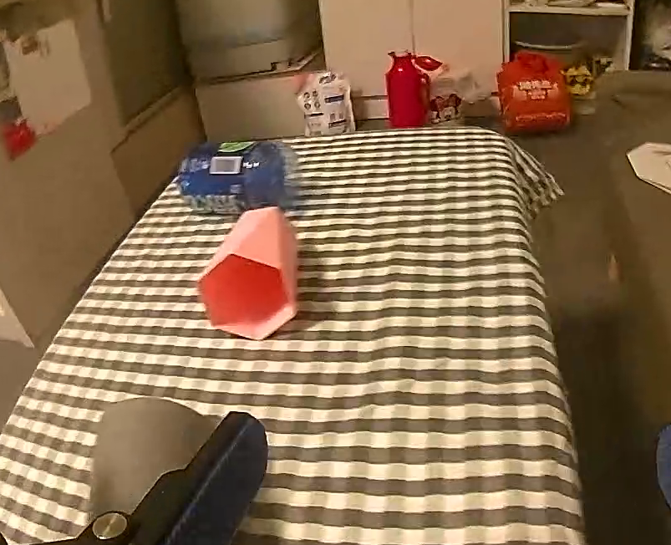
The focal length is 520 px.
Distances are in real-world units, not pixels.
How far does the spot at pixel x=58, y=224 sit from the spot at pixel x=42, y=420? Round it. Close to 1.21 metres.
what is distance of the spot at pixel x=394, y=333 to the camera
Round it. Approximately 0.34 metres.
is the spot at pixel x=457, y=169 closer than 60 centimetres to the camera yes
